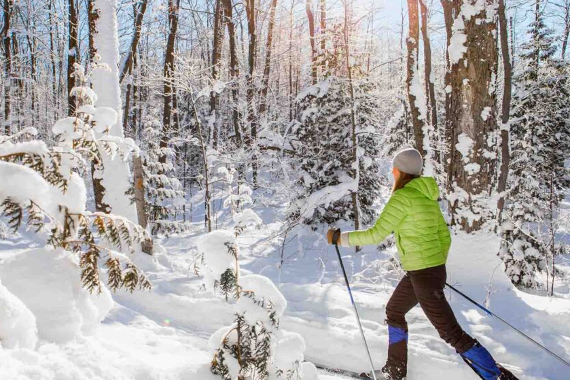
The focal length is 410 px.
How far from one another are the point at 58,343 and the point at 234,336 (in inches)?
40.2

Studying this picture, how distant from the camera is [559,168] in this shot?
1735 centimetres

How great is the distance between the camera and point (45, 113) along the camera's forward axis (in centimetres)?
3122

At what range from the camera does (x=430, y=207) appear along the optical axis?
3.62 metres

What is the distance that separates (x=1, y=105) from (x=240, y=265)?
2284cm

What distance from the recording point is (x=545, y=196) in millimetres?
14999

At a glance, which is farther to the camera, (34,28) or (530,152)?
(34,28)

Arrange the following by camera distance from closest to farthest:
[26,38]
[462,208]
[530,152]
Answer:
[462,208] < [530,152] < [26,38]

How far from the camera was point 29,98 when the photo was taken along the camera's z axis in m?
30.1

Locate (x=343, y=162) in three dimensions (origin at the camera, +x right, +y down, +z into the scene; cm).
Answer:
(190, -90, 1343)

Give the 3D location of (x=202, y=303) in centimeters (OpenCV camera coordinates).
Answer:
(-110, 151, 539)

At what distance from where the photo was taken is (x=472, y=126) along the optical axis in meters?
5.95

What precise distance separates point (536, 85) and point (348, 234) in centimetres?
1757

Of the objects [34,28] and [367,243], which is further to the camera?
[34,28]

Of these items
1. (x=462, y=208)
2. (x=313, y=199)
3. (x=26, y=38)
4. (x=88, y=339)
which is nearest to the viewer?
(x=88, y=339)

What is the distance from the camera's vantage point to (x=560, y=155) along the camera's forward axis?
18251mm

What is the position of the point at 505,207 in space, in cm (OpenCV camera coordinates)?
(777, 63, 1461)

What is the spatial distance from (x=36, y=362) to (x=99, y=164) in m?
1.11

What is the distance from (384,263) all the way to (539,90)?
15.5m

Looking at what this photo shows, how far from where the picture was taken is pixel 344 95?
11.9 metres

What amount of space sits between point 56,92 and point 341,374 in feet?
113

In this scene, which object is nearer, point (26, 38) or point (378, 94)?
point (378, 94)

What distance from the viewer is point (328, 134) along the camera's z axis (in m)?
13.1
